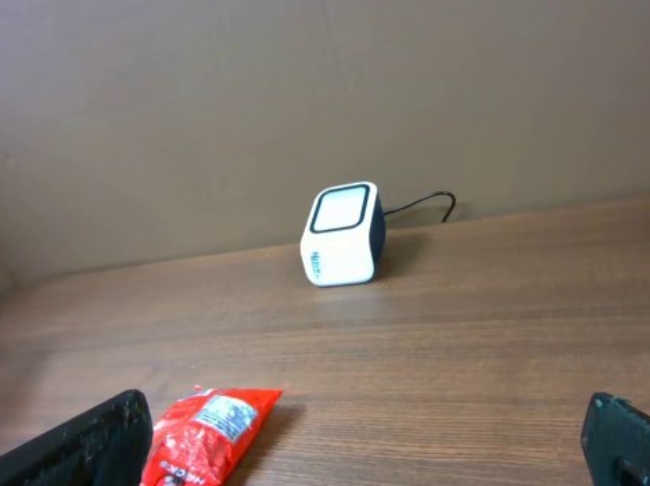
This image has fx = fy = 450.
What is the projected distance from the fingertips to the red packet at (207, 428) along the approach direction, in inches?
6.7 in in the pointing direction.

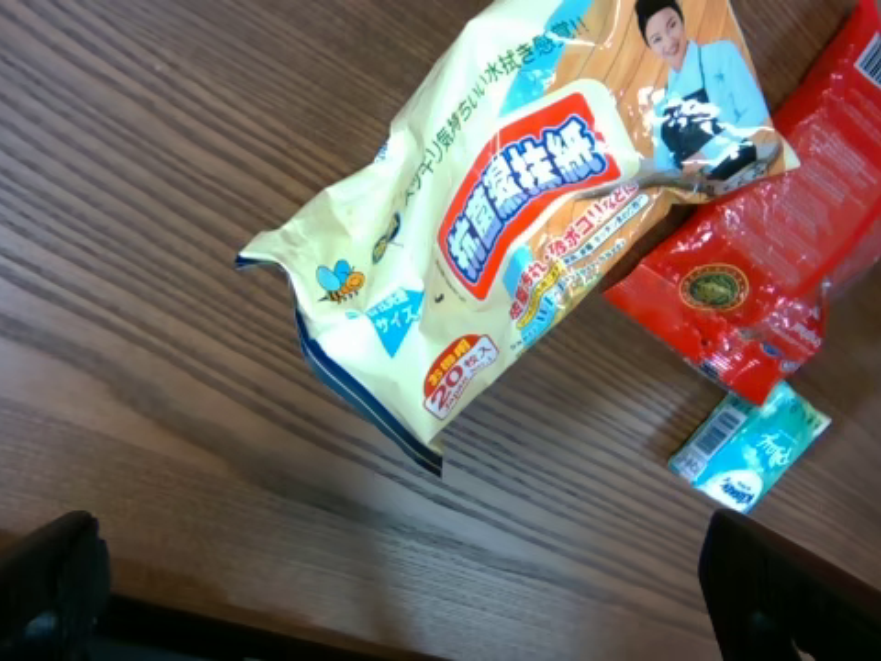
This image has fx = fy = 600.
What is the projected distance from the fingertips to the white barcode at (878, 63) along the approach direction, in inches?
7.9 in in the pointing direction.

